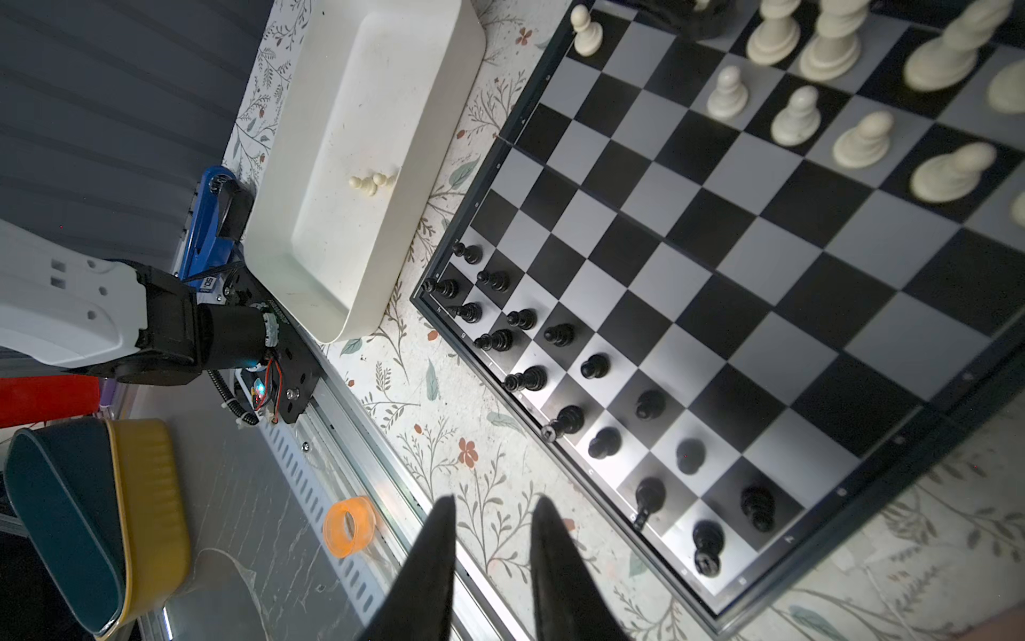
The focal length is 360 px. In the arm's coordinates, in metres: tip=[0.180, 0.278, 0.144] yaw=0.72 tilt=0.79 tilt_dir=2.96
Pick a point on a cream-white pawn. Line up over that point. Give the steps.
Cream-white pawn: pixel (859, 148)
Spot straight below the gripper: (590, 446)
Error right in the picture ~ 0.107 m
Error up in the picture ~ 0.114 m
Picture right, in the arm's axes = (cos(yaw), sin(yaw)) = (cos(0.72), sin(0.72)) = (0.752, 0.659)
Picture up, in the arm's axes = (-sin(yaw), cos(yaw)) = (-0.659, 0.752)
Move = error right * picture right + error up * picture up = 0.107 * (0.752, 0.659) + 0.114 * (-0.659, 0.752) = (0.005, 0.156) m
New position = tip + move = (0.180, 0.278) + (0.005, 0.156) = (0.185, 0.434) m
Distance to move = sqrt(0.005**2 + 0.156**2) = 0.156 m
Lined up before moving (within 0.02 m)? 0.156 >= 0.02, so no
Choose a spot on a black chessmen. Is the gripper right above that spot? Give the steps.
Black chessmen: pixel (710, 539)
Spot straight below the gripper: (590, 446)
Error right in the picture ~ 0.048 m
Error up in the picture ~ -0.035 m
Picture right, in the arm's axes = (cos(yaw), sin(yaw)) = (cos(0.72), sin(0.72)) = (0.752, 0.659)
Picture up, in the arm's axes = (-sin(yaw), cos(yaw)) = (-0.659, 0.752)
Move = error right * picture right + error up * picture up = 0.048 * (0.752, 0.659) + (-0.035) * (-0.659, 0.752) = (0.059, 0.005) m
New position = tip + move = (0.180, 0.278) + (0.059, 0.005) = (0.239, 0.283) m
Distance to move = sqrt(0.059**2 + 0.005**2) = 0.059 m
Lined up (within 0.02 m)? 0.059 >= 0.02, so no
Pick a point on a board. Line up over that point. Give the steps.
Board: pixel (813, 305)
Spot straight below the gripper: (590, 446)
Error right in the picture ~ 0.090 m
Error up in the picture ~ 0.059 m
Picture right, in the arm's axes = (cos(yaw), sin(yaw)) = (cos(0.72), sin(0.72)) = (0.752, 0.659)
Picture up, in the arm's axes = (-sin(yaw), cos(yaw)) = (-0.659, 0.752)
Move = error right * picture right + error up * picture up = 0.090 * (0.752, 0.659) + 0.059 * (-0.659, 0.752) = (0.029, 0.104) m
New position = tip + move = (0.180, 0.278) + (0.029, 0.104) = (0.209, 0.382) m
Distance to move = sqrt(0.029**2 + 0.104**2) = 0.108 m
Lined up before moving (within 0.02 m)? 0.108 >= 0.02, so no
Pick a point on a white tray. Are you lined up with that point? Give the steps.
White tray: pixel (389, 59)
Spot straight below the gripper: (590, 446)
Error right in the picture ~ -0.182 m
Error up in the picture ~ 0.291 m
Picture right, in the arm's axes = (cos(yaw), sin(yaw)) = (cos(0.72), sin(0.72)) = (0.752, 0.659)
Picture up, in the arm's axes = (-sin(yaw), cos(yaw)) = (-0.659, 0.752)
Move = error right * picture right + error up * picture up = -0.182 * (0.752, 0.659) + 0.291 * (-0.659, 0.752) = (-0.329, 0.099) m
New position = tip + move = (0.180, 0.278) + (-0.329, 0.099) = (-0.149, 0.377) m
Distance to move = sqrt((-0.329)**2 + 0.099**2) = 0.344 m
Lined up (within 0.02 m)? 0.344 >= 0.02, so no
